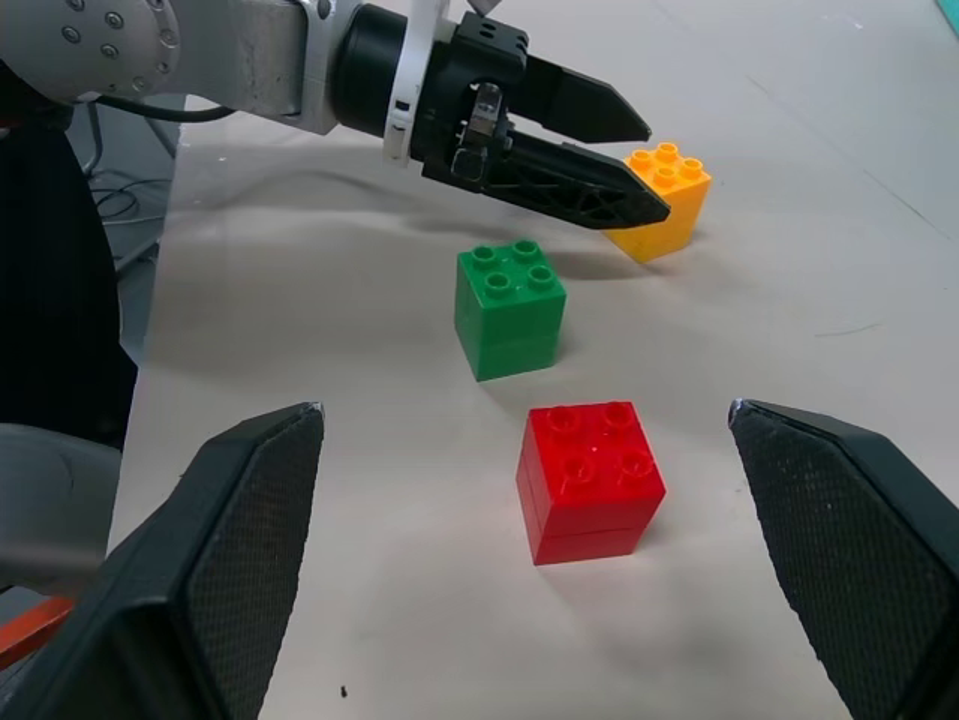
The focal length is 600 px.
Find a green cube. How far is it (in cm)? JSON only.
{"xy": [511, 296], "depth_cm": 19.7}
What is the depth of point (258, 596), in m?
0.072
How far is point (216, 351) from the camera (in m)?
0.222
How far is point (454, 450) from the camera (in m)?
0.199
